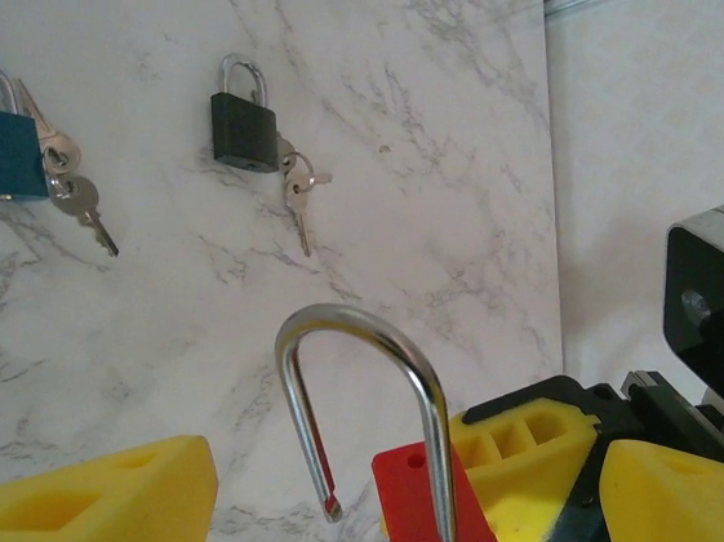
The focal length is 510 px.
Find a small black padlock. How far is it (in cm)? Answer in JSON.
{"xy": [245, 138], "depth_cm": 22.1}
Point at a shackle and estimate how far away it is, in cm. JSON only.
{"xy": [374, 329], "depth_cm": 7.3}
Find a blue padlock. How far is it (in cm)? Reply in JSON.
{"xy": [20, 180], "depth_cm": 14.8}
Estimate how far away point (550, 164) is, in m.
0.693
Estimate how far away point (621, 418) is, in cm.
14.7
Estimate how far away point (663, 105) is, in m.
0.679
